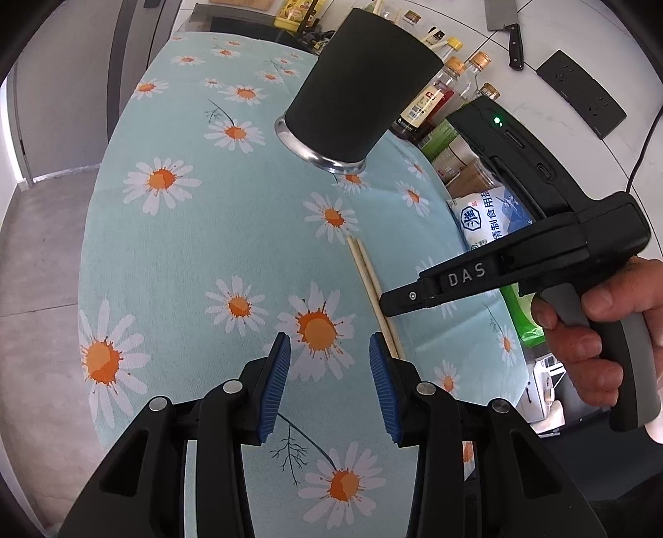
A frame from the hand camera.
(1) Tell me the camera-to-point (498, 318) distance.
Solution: 306 millimeters
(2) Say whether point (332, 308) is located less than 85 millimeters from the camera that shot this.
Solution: no
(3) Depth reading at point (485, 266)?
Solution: 96 millimeters
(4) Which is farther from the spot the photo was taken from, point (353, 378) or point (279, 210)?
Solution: point (279, 210)
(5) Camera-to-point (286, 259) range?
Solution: 179 millimeters
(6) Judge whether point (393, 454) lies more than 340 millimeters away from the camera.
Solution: no
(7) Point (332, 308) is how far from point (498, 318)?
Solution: 270 millimeters
